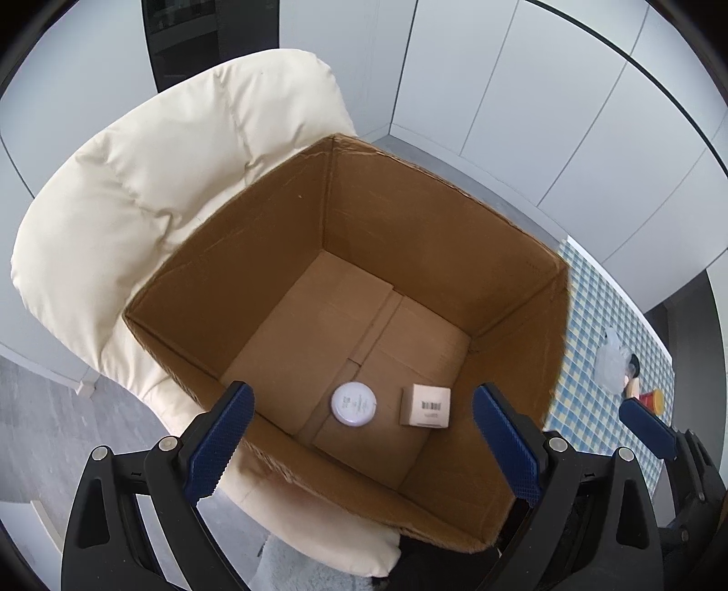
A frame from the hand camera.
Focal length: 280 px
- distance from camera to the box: 0.278 m.
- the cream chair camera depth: 0.219 m.
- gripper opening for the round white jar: 0.057 m.
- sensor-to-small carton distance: 0.318 m.
